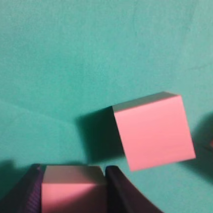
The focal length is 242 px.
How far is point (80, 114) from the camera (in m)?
0.145
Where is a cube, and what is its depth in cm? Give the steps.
Position in the image: (154, 130)
Edges: (121, 139), (187, 122)
Apparent span = sqrt((187 - 121)^2 + (139 - 122)^2) = 68 px
Real span ≈ 3.0 cm
Distance from the camera = focal length * real span / apparent span = 242 * 3.0 / 68 = 10.7 cm
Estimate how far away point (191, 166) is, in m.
0.142
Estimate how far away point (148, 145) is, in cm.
11.3
